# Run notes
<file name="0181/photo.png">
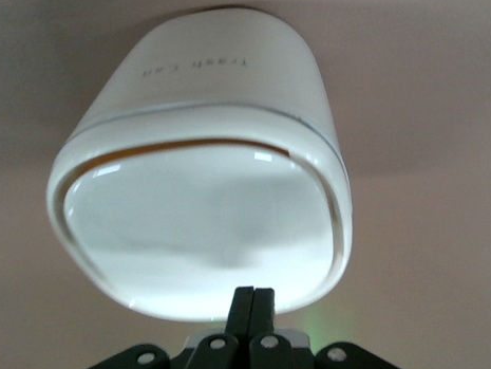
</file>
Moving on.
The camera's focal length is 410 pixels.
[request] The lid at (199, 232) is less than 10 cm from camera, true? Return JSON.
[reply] {"value": false}
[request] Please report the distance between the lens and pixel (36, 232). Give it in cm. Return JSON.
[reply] {"value_cm": 40.5}
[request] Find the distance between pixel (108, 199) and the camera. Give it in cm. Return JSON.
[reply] {"value_cm": 16.5}
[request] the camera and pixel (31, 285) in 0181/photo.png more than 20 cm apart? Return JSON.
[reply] {"value": true}
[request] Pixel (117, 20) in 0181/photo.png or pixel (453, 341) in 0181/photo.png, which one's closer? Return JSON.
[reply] {"value": "pixel (117, 20) in 0181/photo.png"}
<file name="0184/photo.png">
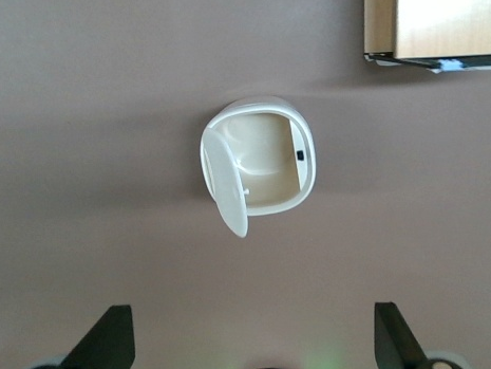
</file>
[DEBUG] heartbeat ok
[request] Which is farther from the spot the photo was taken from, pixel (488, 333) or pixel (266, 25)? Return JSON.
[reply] {"value": "pixel (488, 333)"}
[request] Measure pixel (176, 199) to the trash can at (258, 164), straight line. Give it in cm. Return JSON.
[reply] {"value_cm": 15.4}
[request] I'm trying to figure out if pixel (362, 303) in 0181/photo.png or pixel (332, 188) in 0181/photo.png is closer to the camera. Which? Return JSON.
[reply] {"value": "pixel (332, 188) in 0181/photo.png"}
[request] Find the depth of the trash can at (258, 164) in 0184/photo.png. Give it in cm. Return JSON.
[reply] {"value_cm": 56.9}
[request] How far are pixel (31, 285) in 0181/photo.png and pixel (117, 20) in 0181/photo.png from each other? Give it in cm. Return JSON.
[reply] {"value_cm": 33.2}
